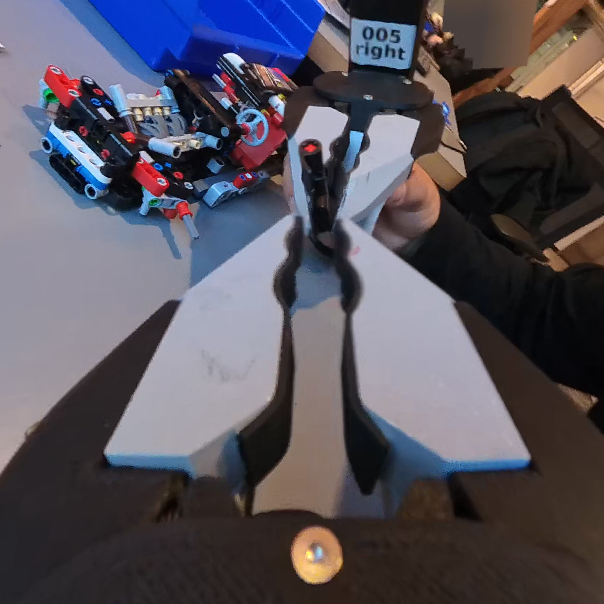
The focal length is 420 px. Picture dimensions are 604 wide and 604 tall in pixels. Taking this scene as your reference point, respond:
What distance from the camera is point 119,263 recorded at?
20.9 centimetres

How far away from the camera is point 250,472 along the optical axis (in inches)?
2.99

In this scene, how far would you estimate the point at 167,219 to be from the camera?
246 mm

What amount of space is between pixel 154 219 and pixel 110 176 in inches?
1.49

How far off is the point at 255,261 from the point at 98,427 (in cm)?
5.1

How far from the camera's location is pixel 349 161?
24.4cm

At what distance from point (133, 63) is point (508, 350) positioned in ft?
1.161

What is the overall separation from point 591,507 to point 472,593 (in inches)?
0.93

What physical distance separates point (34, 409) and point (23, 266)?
2.41 inches

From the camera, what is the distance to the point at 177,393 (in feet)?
0.253

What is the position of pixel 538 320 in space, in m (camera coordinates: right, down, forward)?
(0.223, 0.015, 0.392)

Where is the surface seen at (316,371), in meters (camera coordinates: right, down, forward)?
(0.009, 0.039, 0.257)

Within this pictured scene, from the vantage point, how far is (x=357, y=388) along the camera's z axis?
7.6 cm

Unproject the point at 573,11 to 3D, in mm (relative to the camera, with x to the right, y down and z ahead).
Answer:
(2022, -2178, 2851)

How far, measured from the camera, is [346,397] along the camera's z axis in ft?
0.255

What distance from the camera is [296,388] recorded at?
0.238m

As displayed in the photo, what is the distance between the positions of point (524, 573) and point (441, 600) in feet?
0.034

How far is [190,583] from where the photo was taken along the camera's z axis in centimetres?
5.2
